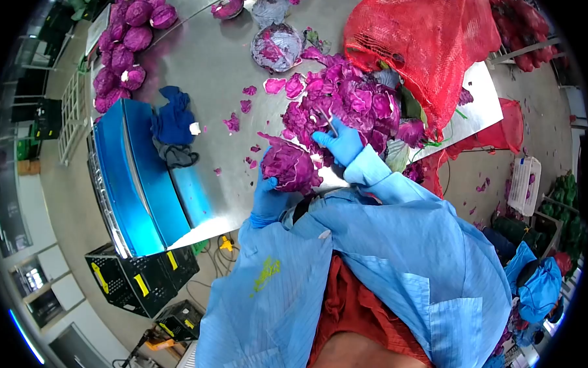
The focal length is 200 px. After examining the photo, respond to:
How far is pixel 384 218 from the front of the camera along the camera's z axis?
0.27 m

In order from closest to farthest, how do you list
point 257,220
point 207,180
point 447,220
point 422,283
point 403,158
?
point 422,283
point 447,220
point 257,220
point 403,158
point 207,180

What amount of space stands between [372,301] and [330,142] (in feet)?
1.01

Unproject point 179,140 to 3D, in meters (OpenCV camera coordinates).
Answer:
(-0.357, -0.136, 0.543)

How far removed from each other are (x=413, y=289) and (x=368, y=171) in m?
0.26

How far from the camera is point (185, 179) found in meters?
0.58

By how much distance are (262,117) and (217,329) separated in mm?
508

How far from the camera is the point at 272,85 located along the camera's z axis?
511mm

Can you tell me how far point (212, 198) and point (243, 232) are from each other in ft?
0.74

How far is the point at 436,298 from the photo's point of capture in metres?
0.14

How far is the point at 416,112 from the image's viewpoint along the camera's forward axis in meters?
0.44

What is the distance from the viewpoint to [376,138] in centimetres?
48.4

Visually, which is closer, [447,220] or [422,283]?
[422,283]

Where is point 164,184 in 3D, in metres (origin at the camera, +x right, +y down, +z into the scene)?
(-0.402, 0.004, 0.529)

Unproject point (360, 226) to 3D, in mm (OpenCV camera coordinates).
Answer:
(91, 58, 261)

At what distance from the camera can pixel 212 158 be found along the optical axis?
1.854ft

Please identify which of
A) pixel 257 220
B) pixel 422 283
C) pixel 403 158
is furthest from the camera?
pixel 403 158

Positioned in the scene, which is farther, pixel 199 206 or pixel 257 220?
pixel 199 206

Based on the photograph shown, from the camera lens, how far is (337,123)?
40.3 centimetres

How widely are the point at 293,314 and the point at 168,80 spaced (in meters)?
0.76

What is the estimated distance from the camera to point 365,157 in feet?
1.20

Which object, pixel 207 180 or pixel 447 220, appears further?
pixel 207 180

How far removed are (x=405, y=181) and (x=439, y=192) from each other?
1.401 ft
